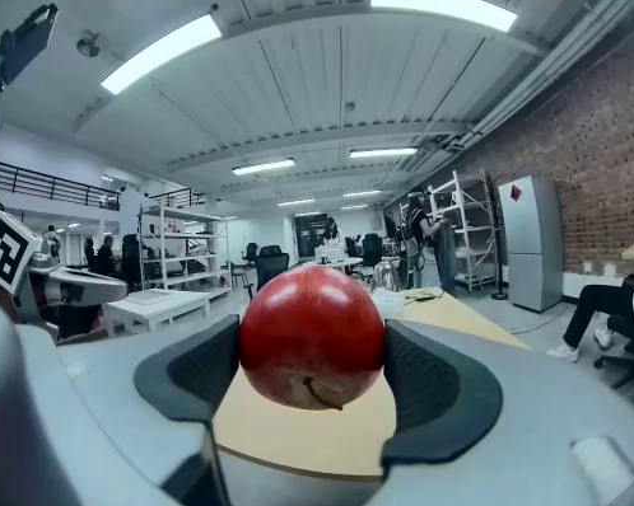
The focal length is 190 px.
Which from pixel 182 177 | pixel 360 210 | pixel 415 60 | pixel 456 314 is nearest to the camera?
pixel 456 314

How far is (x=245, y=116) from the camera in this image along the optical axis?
2.059 meters

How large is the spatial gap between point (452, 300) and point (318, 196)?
471.2 cm

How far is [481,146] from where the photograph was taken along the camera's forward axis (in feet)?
7.641

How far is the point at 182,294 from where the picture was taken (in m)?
1.382

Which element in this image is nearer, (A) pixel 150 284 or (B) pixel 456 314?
(B) pixel 456 314

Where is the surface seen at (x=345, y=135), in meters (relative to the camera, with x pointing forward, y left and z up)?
(2.569, -0.449, 1.784)

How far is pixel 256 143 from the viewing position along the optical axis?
271.4 cm

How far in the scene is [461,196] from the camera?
2.560 m

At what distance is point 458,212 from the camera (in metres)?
3.197

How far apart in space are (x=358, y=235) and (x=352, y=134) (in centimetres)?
354.8

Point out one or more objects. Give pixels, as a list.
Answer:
- apple [313, 337]

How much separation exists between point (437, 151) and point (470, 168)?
0.709 metres

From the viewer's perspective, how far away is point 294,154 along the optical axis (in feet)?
11.039

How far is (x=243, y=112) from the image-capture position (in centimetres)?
198.3

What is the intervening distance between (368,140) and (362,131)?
0.586 metres

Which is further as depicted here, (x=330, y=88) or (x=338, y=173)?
(x=338, y=173)

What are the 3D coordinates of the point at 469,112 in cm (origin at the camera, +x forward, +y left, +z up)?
(207.1, -246.0, 213.6)
